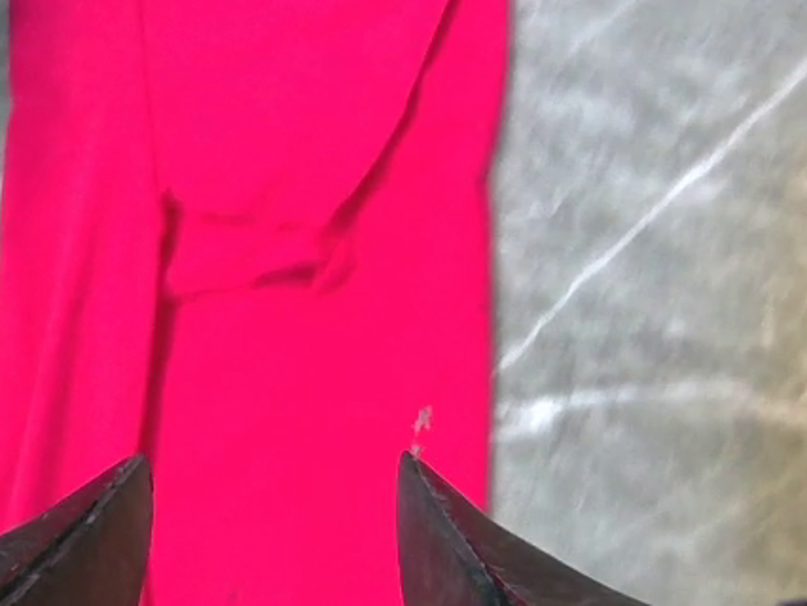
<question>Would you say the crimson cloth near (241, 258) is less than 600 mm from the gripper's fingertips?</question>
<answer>yes</answer>
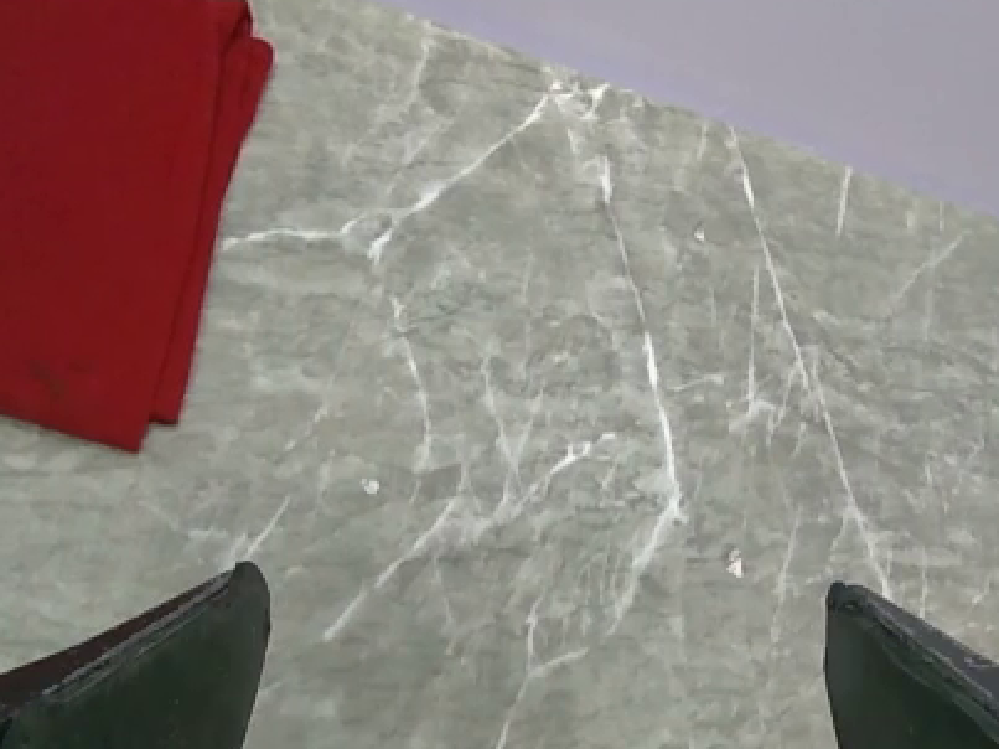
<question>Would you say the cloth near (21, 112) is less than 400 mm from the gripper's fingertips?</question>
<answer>yes</answer>
